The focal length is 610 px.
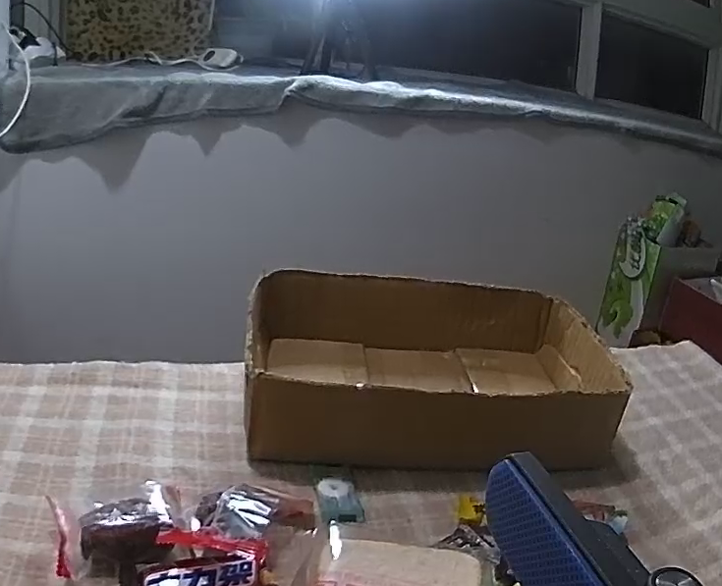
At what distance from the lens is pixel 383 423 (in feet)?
1.159

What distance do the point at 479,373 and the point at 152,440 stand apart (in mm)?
262

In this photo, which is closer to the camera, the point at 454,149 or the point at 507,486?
the point at 507,486

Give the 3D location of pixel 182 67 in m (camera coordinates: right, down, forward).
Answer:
(-0.317, -0.418, 1.023)

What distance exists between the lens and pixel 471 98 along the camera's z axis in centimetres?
89.1

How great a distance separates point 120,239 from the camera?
31.42 inches

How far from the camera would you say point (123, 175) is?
767 millimetres

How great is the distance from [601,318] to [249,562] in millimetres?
1020

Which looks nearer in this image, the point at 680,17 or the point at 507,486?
the point at 507,486

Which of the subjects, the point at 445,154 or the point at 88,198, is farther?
the point at 445,154

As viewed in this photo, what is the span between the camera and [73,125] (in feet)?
2.340

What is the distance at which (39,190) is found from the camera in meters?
0.736

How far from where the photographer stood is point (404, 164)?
88.9cm

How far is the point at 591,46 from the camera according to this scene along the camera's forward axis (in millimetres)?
1741

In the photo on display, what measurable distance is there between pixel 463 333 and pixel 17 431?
1.189 feet

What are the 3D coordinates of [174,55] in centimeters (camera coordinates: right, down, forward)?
(-42.4, -56.6, 130.3)

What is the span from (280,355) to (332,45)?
120.4 centimetres

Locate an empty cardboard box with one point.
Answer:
(434, 387)
